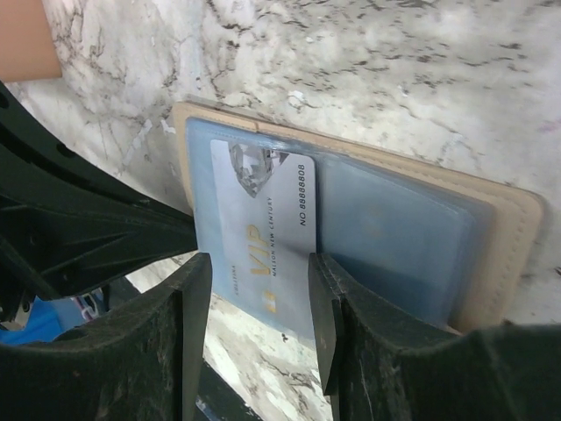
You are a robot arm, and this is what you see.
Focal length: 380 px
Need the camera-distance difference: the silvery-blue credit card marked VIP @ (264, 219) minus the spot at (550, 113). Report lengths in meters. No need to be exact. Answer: 0.07 meters
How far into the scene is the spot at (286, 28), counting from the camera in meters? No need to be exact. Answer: 0.13 meters
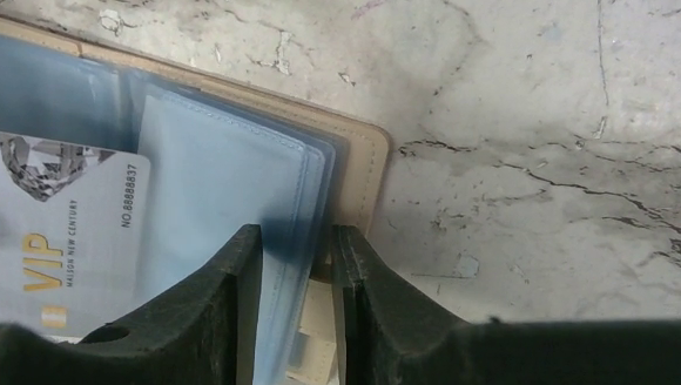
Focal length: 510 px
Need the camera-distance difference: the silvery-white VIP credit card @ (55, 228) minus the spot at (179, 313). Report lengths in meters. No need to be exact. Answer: 0.08 meters
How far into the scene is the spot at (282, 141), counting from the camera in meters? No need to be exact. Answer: 0.14 meters
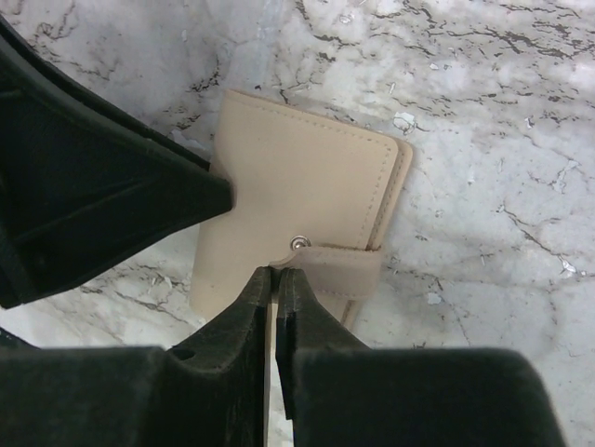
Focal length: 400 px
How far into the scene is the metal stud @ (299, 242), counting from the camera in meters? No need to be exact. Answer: 0.17 meters
